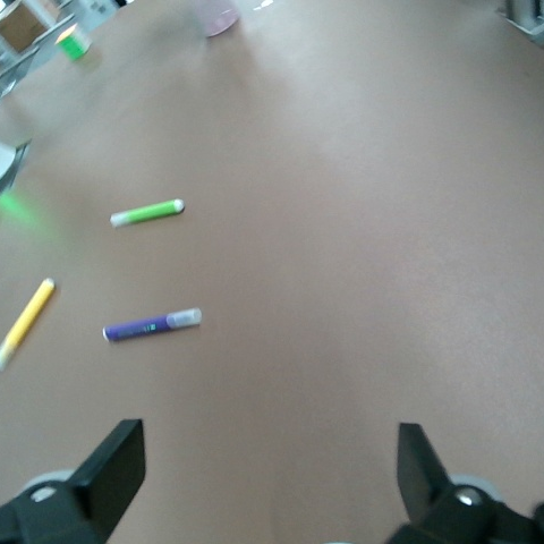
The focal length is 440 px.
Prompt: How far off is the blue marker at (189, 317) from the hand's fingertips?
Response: Approx. 30.9 cm.

